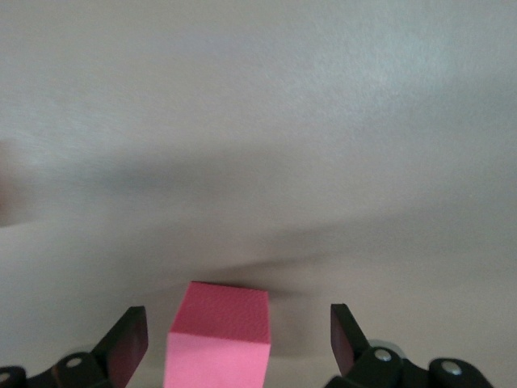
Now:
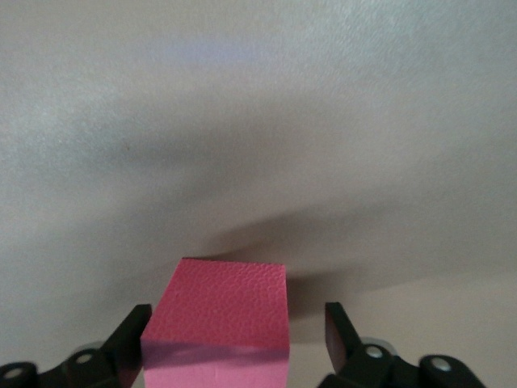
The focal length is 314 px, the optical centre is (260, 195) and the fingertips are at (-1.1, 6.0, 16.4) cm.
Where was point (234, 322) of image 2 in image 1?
[233, 326]
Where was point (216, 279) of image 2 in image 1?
[217, 297]
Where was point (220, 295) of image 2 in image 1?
[221, 308]
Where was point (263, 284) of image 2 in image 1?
[252, 303]
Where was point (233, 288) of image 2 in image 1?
[231, 304]
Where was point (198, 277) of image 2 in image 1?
[204, 296]
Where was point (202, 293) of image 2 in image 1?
[208, 306]
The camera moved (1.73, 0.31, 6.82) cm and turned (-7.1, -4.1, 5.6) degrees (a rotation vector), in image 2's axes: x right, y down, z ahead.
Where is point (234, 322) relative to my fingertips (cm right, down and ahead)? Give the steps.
In image 1: (233, 326)
Lens distortion: small
Corrected for the turn = (233, 326) rotated by (7.1, 4.1, -5.6) degrees = (267, 283)
Parallax in y = 283 - 322 = -39 px
Pixels from centre = 283 - 195 = 88 px
Depth = (focal length · move down - pixels from centre · move ahead) / parallax = (314 · 0.31 - 88 · 6.82) / (-39) = (97.34 - 600.16) / (-39) = -502.82 / (-39) = 12.9 cm
Right of the camera = (x - centre x) · depth / focal length = (234 - 260) · 12.9 / 314 = -1.1 cm
Down from the camera = (y - centre y) · depth / focal length = (322 - 195) · 12.9 / 314 = 5.2 cm
Offset = (right, down, depth) - fingertips = (-1.1, 5.2, 12.9) - (-1.1, 6.0, 16.4) = (0.0, -0.8, -3.5) cm
Would the fingertips close on that exact spot? maybe
